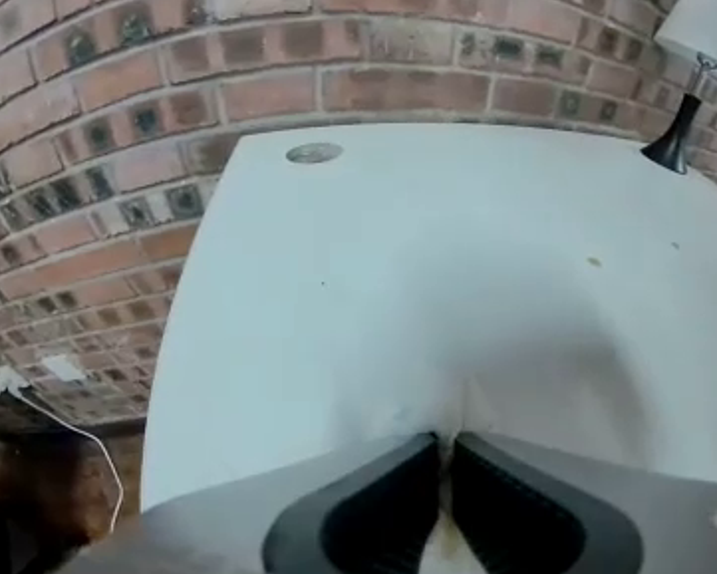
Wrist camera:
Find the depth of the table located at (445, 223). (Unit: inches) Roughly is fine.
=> 8 inches
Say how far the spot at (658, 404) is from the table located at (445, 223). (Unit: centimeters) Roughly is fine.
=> 18 centimeters
